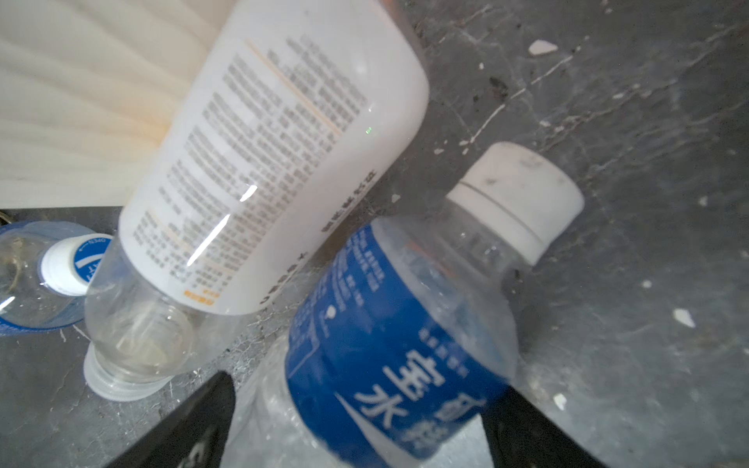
Input: Am I closer to the white-label bottle seen at 263,162 or to the crushed blue-label bottle seen at 389,344?
Output: The crushed blue-label bottle
